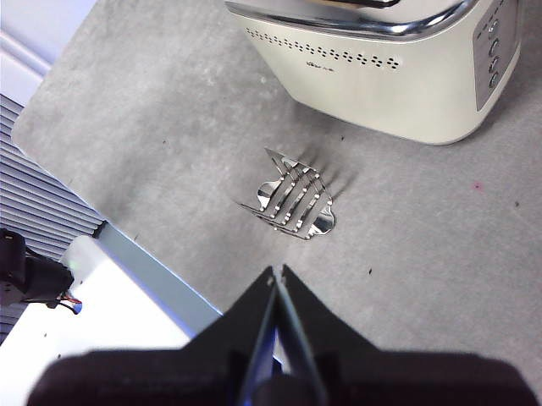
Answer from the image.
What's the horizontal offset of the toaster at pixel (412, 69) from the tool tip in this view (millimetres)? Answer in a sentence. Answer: The sideways correction needed to align the end effector with the toaster is 102 millimetres right.
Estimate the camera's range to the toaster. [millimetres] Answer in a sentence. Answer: The toaster has a depth from the camera of 292 millimetres.
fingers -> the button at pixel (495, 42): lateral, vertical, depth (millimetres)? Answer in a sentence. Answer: Seen from the gripper's frame, the fingertips reach the button at pixel (495, 42) by moving 172 millimetres right, 80 millimetres up and 223 millimetres forward.
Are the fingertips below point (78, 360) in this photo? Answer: No.
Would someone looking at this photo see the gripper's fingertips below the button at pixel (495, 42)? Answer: Yes.
